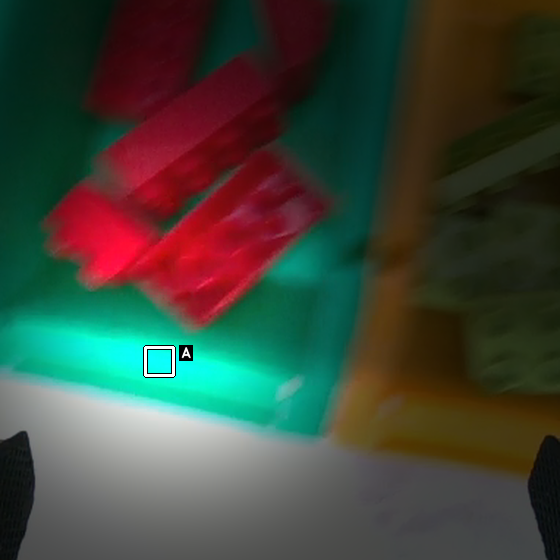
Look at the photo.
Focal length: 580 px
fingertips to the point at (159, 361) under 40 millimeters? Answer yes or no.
no
